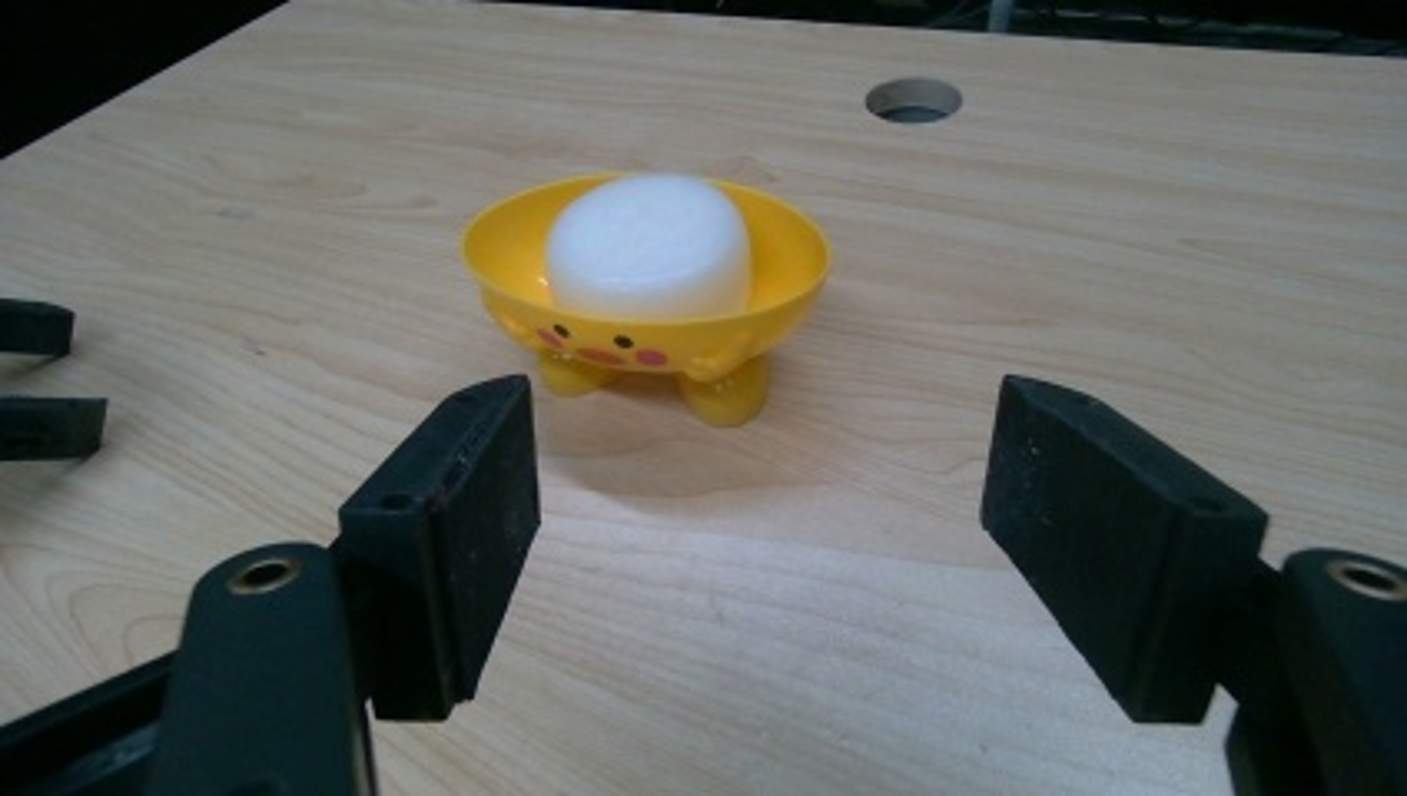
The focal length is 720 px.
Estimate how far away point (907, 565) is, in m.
0.210
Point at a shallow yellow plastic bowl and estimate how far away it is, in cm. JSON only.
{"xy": [705, 349], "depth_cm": 21.4}
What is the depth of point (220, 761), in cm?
4.7
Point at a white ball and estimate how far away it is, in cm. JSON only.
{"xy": [648, 240], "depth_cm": 21.9}
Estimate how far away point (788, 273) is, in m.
0.240
